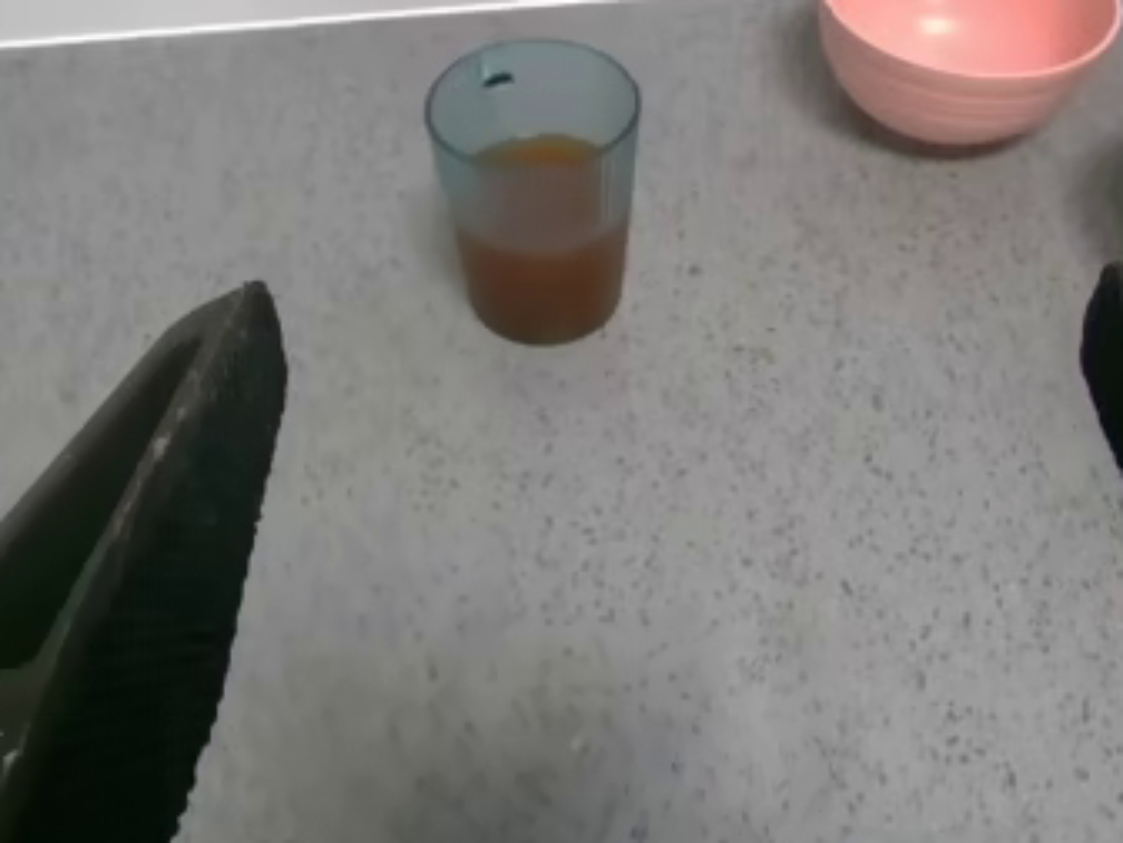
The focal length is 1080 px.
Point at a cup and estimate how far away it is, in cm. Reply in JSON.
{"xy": [533, 105], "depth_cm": 46.0}
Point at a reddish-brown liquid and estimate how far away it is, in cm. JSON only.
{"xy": [546, 255], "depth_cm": 43.4}
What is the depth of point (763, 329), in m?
0.489
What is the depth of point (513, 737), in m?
0.373
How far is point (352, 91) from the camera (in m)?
0.606
